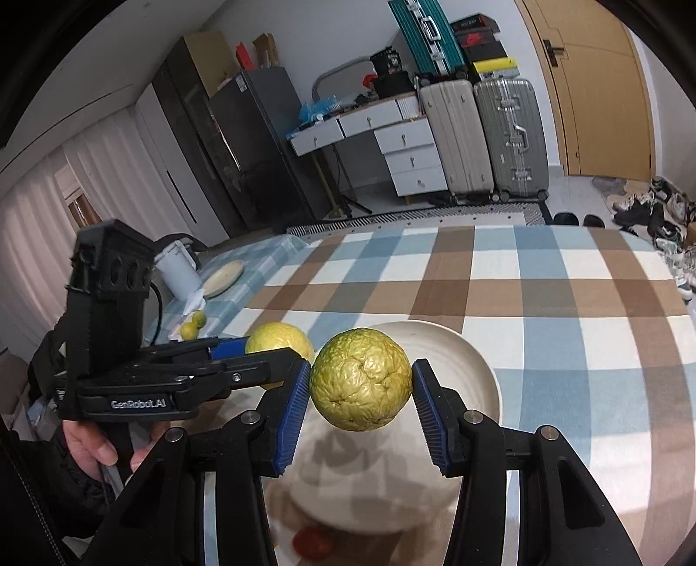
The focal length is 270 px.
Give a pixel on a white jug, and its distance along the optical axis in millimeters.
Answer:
[175, 268], 906 millimeters

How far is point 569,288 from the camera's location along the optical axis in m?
0.240

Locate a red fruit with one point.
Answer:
(311, 541)

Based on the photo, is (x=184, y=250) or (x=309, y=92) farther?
(x=309, y=92)

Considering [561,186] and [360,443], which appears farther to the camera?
[561,186]

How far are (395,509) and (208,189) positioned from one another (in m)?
3.137

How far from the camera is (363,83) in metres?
1.431

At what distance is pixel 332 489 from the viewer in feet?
0.581

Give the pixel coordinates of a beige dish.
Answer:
[224,276]

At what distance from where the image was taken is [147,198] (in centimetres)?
240.8

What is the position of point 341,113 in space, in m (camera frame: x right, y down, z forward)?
(-0.125, -1.246, 1.450)

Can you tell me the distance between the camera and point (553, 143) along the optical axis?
1325mm

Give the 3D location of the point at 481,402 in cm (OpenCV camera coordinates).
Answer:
(9.7, 8.1, 18.8)

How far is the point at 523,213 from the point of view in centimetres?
121.8

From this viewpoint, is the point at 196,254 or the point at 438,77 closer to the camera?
the point at 438,77

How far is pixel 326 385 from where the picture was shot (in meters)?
0.106

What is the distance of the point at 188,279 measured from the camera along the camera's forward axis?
95.6 centimetres

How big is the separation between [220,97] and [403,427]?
2.470 m

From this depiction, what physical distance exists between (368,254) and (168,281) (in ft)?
3.090

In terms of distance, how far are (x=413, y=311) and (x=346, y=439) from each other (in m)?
0.165
